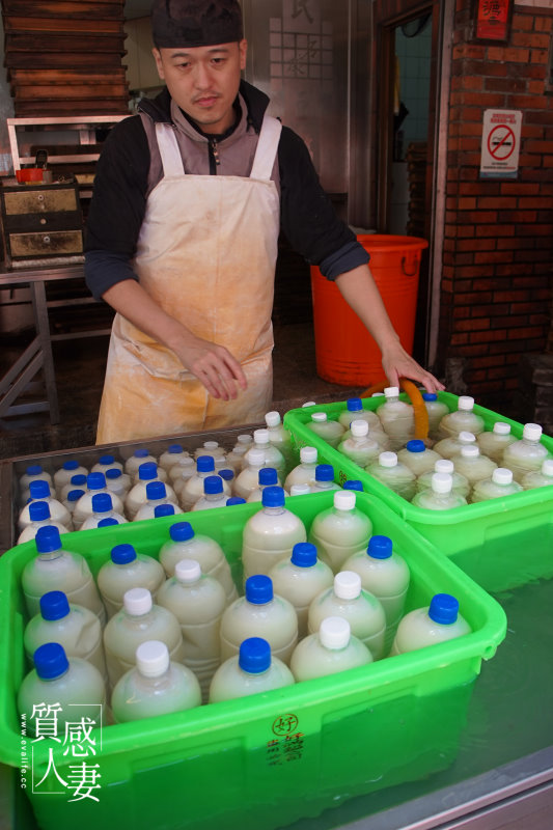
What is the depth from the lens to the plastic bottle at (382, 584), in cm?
108.1
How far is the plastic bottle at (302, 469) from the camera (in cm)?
154.5
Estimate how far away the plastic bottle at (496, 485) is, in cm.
141.7
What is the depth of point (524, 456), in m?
1.574
